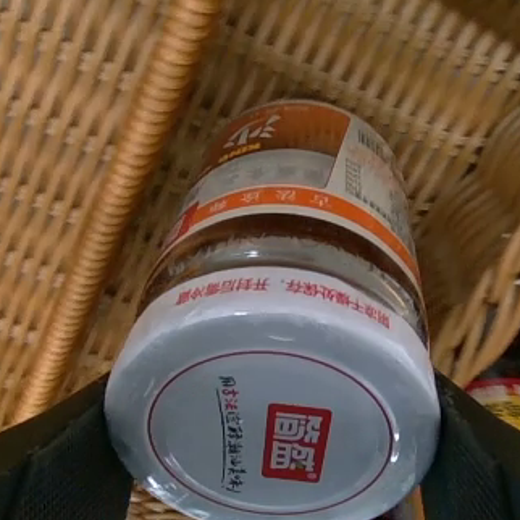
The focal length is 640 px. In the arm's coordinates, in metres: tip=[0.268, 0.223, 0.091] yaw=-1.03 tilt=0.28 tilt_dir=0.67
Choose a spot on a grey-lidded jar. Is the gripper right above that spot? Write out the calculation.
Grey-lidded jar: pixel (273, 419)
Going straight down, the gripper lands at: (279, 377)
Offset right in the picture ≈ 0.002 m
Offset up in the picture ≈ 0.019 m (as if seen from straight overhead; perspective puts the point's pixel below the landing spot)
Picture right, in the arm's axes = (cos(yaw), sin(yaw)) = (cos(-1.03), sin(-1.03)) = (0.515, -0.857)
Picture up, in the arm's axes = (-sin(yaw), cos(yaw)) = (0.857, 0.515)
Move = offset right × picture right + offset up × picture up = 0.002 × (0.515, -0.857) + 0.019 × (0.857, 0.515) = (0.017, 0.008) m
Target = tip + move = (0.268, 0.223) + (0.017, 0.008) = (0.285, 0.231) m
Length of the move = √(0.017² + 0.008²) = 0.019 m
Lined up (within 0.02 m)? 0.019 < 0.02, so yes
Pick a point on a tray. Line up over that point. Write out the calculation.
Tray: pixel (31, 152)
Going straight down, the gripper lands at: (279, 377)
Offset right in the picture ≈ -0.082 m
Offset up in the picture ≈ 0.026 m
Picture right, in the arm's axes = (cos(yaw), sin(yaw)) = (cos(-1.03), sin(-1.03)) = (0.515, -0.857)
Picture up, in the arm's axes = (-sin(yaw), cos(yaw)) = (0.857, 0.515)
Move = offset right × picture right + offset up × picture up = -0.082 × (0.515, -0.857) + 0.026 × (0.857, 0.515) = (-0.020, 0.084) m
Target = tip + move = (0.268, 0.223) + (-0.020, 0.084) = (0.248, 0.307) m
Length of the move = √((-0.020)² + 0.084²) = 0.086 m
Lined up already (within 0.02 m)? 0.086 ≥ 0.02, so no
